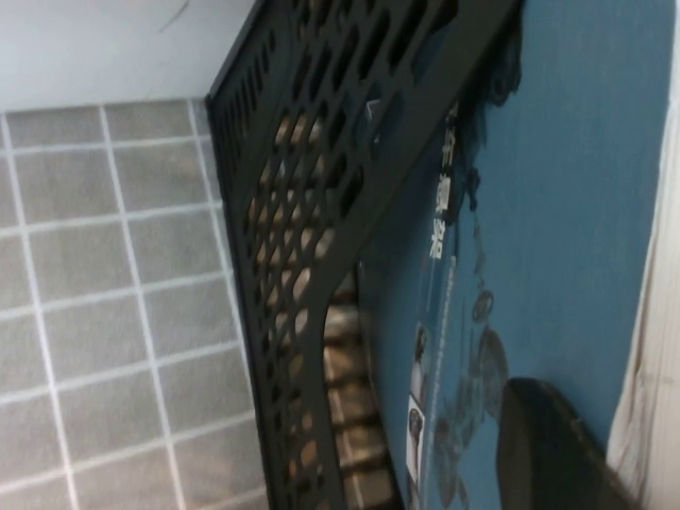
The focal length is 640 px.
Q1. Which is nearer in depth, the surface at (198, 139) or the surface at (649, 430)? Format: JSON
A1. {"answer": "surface at (649, 430)"}

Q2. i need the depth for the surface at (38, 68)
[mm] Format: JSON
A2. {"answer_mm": 333}

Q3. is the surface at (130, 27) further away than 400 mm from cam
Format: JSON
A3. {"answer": false}

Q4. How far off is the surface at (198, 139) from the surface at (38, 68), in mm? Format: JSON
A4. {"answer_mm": 102}

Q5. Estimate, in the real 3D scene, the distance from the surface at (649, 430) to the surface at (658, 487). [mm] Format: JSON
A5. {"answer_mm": 8}

